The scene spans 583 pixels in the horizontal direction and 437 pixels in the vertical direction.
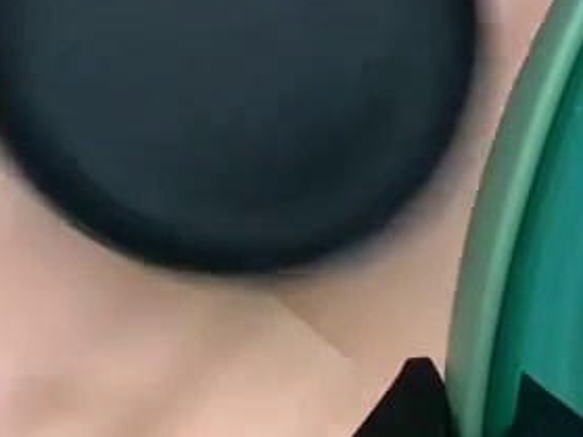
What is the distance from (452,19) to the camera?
0.912ft

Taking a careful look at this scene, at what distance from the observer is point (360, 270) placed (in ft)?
0.960

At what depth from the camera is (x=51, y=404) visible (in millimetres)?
262

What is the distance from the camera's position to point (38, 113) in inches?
9.94

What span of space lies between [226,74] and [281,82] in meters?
0.021

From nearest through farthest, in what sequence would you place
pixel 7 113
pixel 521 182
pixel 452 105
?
pixel 521 182, pixel 7 113, pixel 452 105

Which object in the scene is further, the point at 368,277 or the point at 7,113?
the point at 368,277

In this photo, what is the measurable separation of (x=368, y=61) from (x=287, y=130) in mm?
45

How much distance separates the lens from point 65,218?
25.0 cm

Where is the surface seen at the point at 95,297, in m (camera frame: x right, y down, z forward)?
(-0.071, 0.030, 0.265)

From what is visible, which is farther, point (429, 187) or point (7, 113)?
point (429, 187)

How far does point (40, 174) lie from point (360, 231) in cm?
11.7

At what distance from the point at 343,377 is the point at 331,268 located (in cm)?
4.8

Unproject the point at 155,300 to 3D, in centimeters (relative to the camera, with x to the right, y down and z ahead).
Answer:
(-5.1, 3.2, 27.0)

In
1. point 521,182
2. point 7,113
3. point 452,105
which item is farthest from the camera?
point 452,105

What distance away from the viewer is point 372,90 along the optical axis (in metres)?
0.282

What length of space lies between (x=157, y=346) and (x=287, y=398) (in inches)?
2.27

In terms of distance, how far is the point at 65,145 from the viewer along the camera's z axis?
0.835ft

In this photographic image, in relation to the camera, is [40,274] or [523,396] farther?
[40,274]

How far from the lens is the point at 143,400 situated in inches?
10.64

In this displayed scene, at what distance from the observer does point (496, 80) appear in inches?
12.20

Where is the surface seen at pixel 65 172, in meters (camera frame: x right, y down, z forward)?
(-0.076, -0.015, 0.252)

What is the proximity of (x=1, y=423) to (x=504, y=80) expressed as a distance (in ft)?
0.826
